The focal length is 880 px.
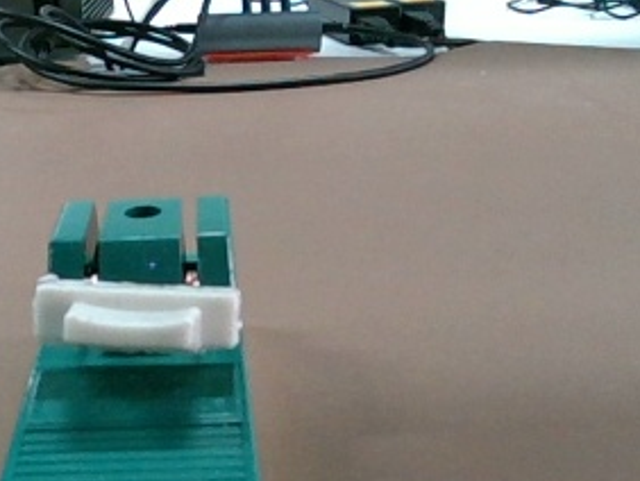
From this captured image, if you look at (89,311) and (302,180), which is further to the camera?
(302,180)

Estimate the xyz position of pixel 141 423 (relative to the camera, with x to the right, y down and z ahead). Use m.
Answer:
(-0.032, 0.033, 0.155)

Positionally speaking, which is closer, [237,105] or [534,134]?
[534,134]

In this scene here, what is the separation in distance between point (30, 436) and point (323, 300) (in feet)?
0.437

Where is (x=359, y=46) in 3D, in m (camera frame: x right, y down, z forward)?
(0.030, -0.154, 0.712)

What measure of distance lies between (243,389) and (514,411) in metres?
0.079

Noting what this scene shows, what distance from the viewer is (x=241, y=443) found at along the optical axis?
0.496 ft

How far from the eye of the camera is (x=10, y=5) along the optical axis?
64.3 centimetres

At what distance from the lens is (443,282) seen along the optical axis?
284 mm

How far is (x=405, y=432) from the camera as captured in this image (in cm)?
20.8

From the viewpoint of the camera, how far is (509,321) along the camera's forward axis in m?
0.261

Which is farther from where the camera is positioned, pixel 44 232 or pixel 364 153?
pixel 364 153

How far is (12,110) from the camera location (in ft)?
1.633

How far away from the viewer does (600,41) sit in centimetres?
71.3

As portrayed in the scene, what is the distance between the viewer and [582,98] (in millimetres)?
515

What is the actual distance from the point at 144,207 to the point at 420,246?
0.129 m

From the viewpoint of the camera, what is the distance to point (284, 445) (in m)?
0.201

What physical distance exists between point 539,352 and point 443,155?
0.185 meters

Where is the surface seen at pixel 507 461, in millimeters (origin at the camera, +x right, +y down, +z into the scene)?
(40, 48, 198)

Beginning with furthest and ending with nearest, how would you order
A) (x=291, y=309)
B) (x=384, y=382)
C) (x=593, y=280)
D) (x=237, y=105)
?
(x=237, y=105)
(x=593, y=280)
(x=291, y=309)
(x=384, y=382)

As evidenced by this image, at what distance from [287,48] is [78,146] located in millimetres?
275

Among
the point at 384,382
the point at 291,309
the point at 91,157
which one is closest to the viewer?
the point at 384,382

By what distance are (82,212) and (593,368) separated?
13.6 centimetres
